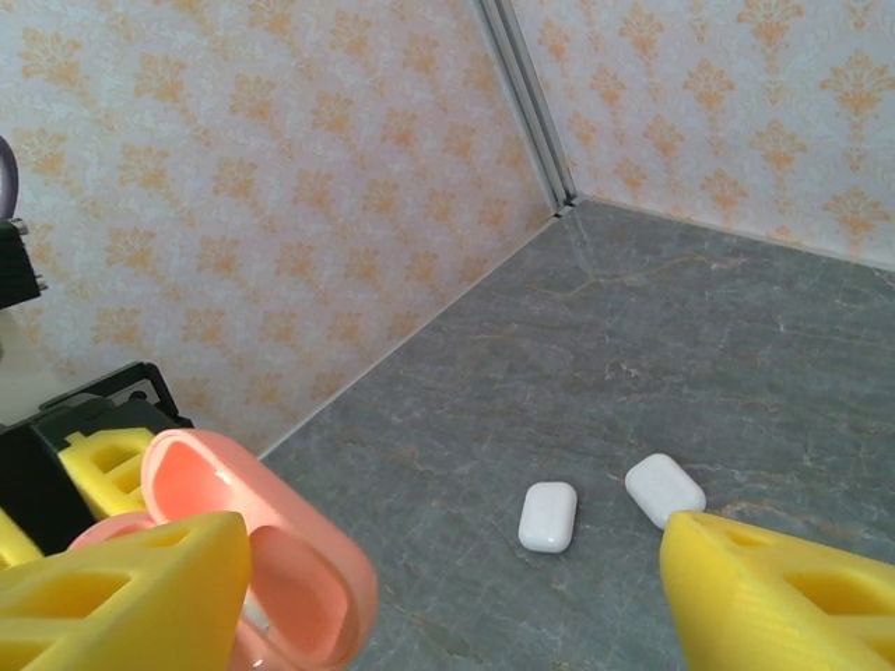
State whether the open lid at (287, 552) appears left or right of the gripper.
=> left
